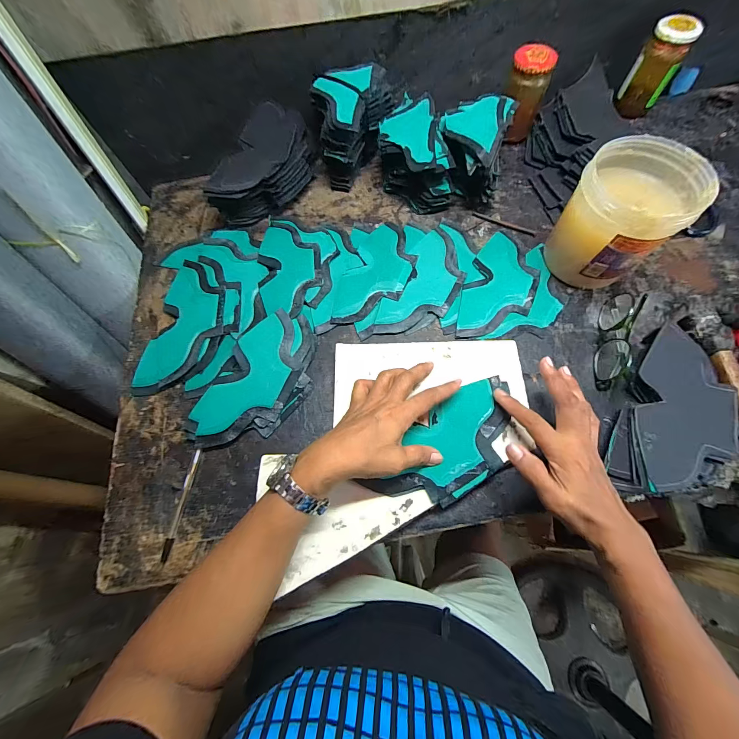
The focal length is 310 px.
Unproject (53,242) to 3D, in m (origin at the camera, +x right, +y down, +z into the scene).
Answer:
(-0.398, -0.160, 0.392)

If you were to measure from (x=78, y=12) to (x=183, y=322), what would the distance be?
1.389ft

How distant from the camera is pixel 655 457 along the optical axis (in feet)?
1.090

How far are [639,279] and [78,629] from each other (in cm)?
133.2

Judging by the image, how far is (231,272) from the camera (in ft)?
1.497

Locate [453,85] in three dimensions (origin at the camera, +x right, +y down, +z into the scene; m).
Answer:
(0.142, -0.480, 0.525)

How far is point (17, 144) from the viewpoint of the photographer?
0.333 m

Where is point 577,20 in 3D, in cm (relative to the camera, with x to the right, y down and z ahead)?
(31.8, -53.3, 47.4)

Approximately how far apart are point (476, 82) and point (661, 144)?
1.092ft

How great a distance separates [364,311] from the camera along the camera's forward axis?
0.427 m

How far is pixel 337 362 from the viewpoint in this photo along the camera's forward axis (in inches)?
15.06

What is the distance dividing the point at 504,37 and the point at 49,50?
664 millimetres

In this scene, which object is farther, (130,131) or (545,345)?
(130,131)

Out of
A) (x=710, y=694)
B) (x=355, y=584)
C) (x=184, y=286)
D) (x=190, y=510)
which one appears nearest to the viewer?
(x=710, y=694)

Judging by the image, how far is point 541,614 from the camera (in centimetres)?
88.0

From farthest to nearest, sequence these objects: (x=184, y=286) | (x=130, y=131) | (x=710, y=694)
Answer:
(x=130, y=131), (x=184, y=286), (x=710, y=694)

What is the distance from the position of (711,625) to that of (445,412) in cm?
122.9

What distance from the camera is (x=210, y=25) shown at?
0.434 metres

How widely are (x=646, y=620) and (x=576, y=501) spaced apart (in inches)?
4.10

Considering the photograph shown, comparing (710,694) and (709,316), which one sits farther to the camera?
(709,316)

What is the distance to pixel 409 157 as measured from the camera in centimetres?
43.9

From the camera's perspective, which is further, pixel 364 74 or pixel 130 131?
pixel 130 131

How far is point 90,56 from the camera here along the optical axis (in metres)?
0.450
